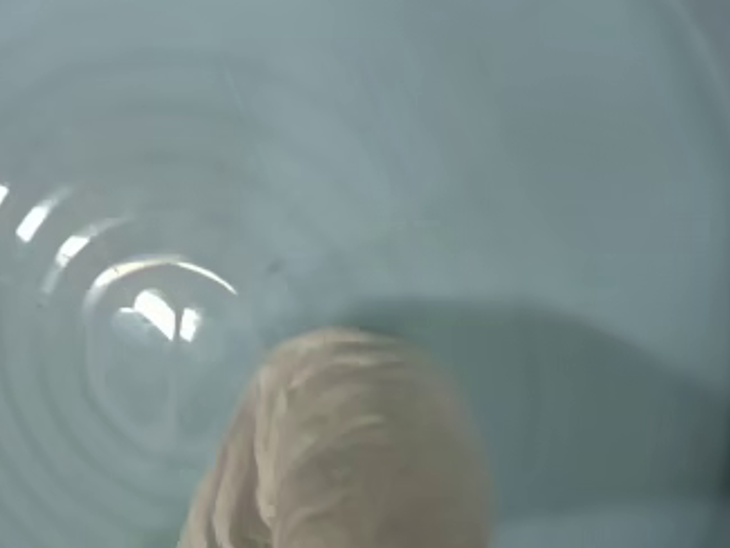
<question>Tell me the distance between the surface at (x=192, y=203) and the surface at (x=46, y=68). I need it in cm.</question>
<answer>2.7 cm</answer>
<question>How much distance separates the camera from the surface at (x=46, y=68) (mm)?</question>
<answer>100 mm.</answer>
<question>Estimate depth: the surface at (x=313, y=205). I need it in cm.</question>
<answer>Close to 9.7 cm.</answer>
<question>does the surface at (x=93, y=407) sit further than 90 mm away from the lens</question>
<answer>yes</answer>
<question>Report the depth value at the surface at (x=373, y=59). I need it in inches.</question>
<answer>3.5 in or so.</answer>
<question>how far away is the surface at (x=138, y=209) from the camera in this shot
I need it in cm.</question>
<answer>10.4 cm.</answer>
